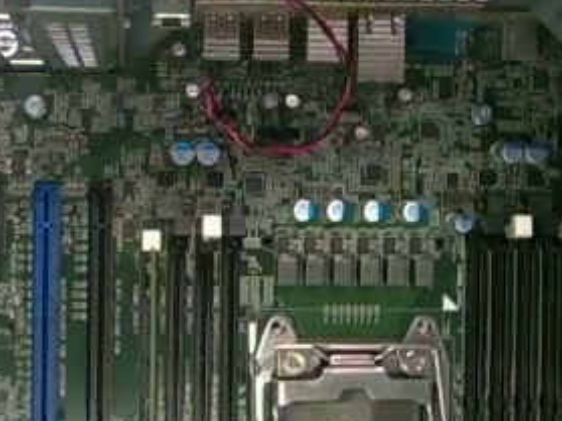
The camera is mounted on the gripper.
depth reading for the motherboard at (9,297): 11 inches
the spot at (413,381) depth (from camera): 12 inches
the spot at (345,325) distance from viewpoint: 12 inches
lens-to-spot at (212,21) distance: 11 inches
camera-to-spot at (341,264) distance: 12 inches
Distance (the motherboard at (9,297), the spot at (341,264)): 5 inches
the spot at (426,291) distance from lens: 13 inches
